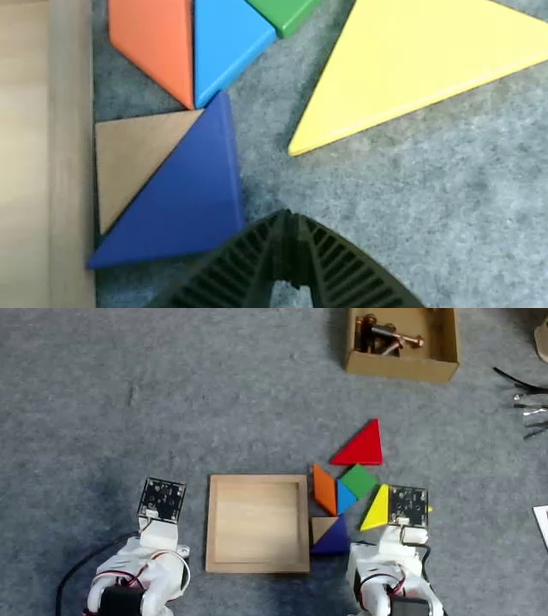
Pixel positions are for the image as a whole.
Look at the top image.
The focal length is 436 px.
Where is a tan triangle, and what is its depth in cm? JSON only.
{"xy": [131, 156], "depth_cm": 13.0}
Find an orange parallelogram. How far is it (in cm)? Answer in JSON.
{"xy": [148, 6], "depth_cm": 13.8}
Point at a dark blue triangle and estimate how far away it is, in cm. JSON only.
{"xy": [189, 194], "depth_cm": 12.7}
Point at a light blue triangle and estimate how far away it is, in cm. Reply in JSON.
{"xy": [225, 29], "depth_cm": 13.5}
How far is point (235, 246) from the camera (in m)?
0.105
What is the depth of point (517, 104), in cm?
13.7
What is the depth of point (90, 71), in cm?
14.2
